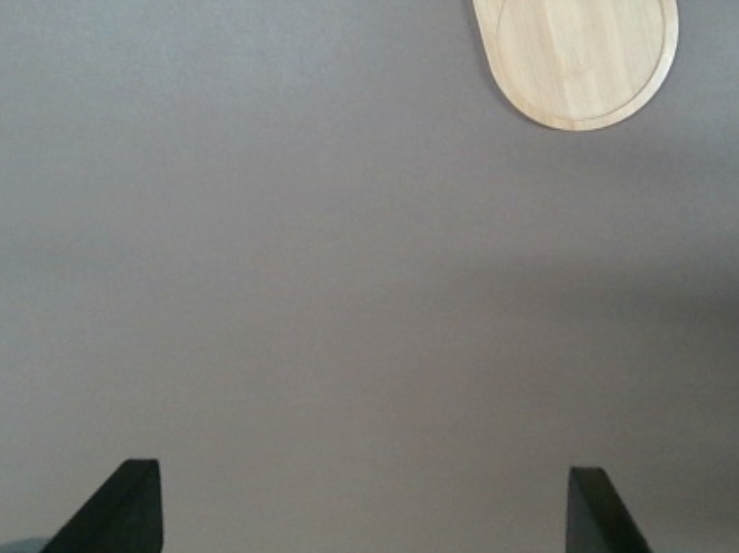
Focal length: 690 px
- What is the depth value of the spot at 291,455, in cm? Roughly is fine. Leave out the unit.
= 60
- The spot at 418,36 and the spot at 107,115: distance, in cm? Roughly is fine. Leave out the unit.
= 24
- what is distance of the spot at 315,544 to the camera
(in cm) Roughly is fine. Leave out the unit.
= 62
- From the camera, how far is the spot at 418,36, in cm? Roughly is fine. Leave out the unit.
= 50
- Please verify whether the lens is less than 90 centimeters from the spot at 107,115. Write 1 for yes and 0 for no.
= 1
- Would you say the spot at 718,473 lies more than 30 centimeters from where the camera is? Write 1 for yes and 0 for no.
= 1
